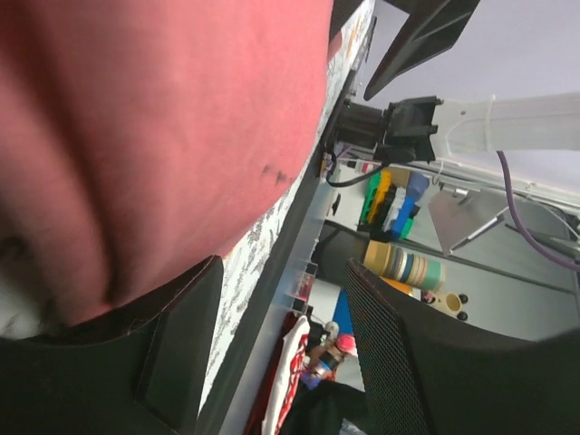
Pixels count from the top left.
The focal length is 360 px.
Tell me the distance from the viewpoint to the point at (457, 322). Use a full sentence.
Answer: From the lens, the point at (457, 322) is about 0.081 metres away.
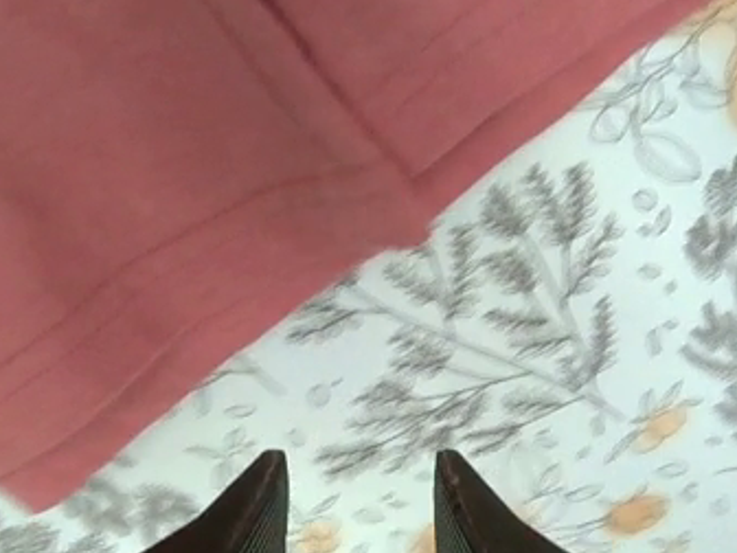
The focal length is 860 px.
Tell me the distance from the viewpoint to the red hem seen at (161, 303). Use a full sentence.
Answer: From the lens, the red hem seen at (161, 303) is about 0.198 metres away.
